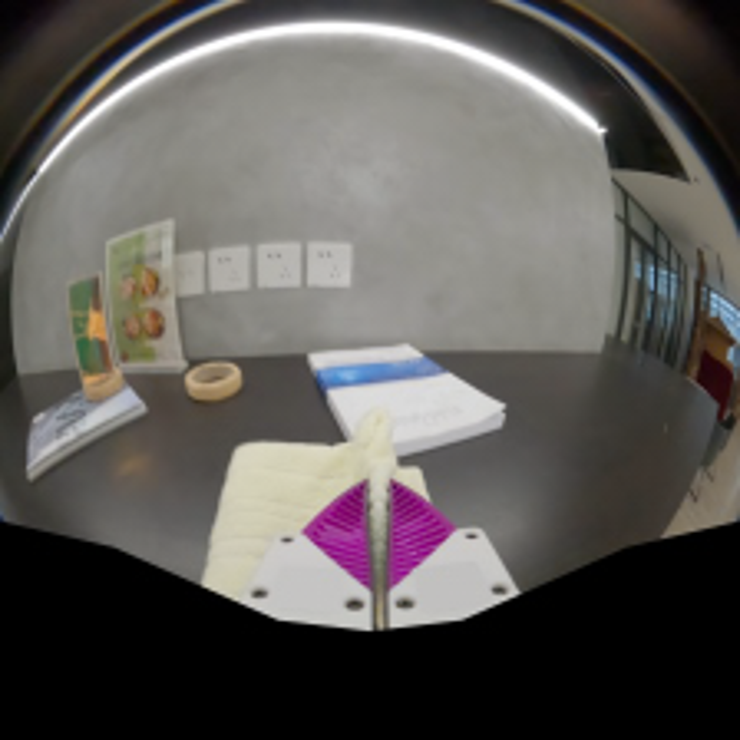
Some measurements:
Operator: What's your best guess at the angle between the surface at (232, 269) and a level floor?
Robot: about 88 degrees
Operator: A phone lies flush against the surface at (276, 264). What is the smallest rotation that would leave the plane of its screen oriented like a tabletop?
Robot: about 88 degrees
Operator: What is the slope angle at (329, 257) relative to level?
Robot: about 88 degrees
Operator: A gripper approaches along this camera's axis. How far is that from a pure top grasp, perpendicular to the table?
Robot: about 67 degrees
